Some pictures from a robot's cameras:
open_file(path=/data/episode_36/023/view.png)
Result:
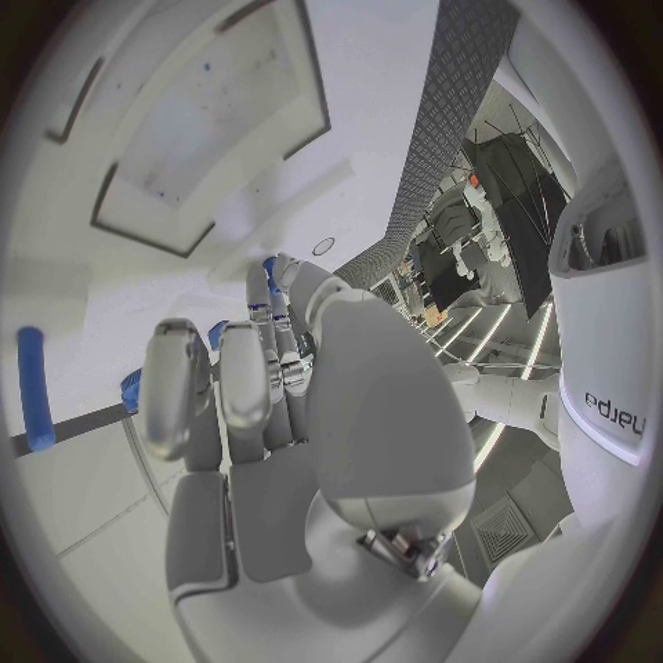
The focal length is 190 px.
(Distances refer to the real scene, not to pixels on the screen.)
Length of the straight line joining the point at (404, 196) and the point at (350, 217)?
77 mm.

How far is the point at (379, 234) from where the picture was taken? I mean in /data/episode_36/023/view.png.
224 mm.

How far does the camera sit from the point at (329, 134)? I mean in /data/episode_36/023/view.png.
68 mm.

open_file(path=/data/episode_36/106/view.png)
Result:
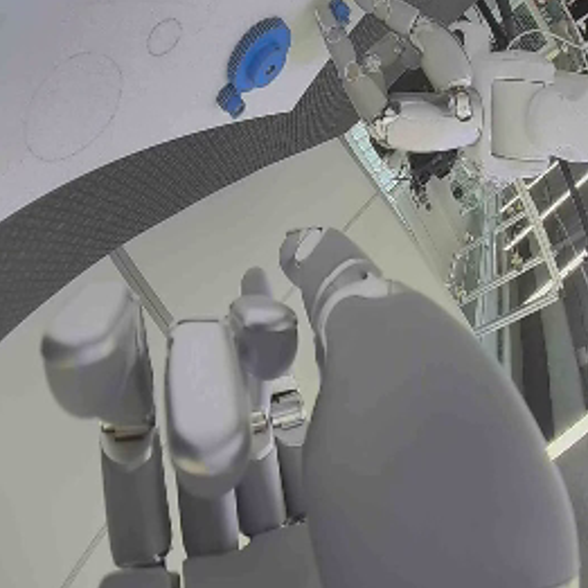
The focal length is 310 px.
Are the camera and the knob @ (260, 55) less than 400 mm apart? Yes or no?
Yes.

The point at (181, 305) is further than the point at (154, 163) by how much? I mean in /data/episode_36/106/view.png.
760 mm.

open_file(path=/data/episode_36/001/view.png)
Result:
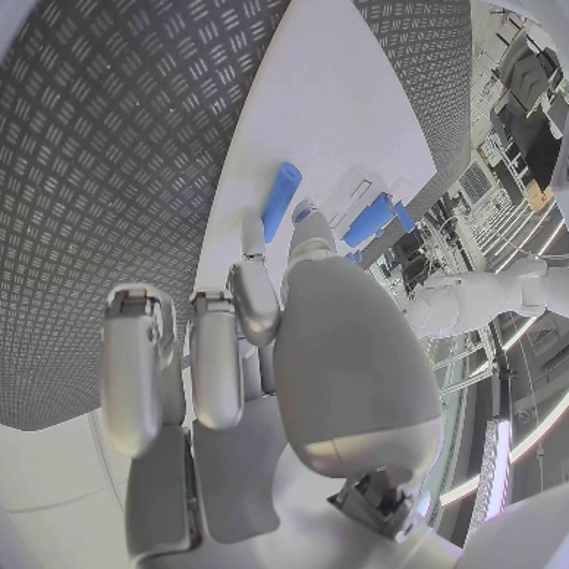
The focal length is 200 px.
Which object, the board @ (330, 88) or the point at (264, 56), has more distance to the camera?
The board @ (330, 88).

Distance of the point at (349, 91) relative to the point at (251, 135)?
62 mm.

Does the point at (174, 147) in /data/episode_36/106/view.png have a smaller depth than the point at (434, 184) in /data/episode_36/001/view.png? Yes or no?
Yes.

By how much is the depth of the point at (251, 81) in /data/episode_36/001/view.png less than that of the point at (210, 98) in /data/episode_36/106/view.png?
189 mm.

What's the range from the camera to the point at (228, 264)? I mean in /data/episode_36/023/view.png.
107 mm.

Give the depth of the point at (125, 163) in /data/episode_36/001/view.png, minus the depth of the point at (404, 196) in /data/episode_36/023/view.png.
-105 mm.

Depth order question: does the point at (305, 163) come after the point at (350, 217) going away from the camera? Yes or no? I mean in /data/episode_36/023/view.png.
No.

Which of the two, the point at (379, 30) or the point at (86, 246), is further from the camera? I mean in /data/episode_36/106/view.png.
The point at (379, 30).

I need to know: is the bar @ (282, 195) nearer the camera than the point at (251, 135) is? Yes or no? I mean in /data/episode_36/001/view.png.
No.

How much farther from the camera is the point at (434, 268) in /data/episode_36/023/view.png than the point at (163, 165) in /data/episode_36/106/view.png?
1852 mm.

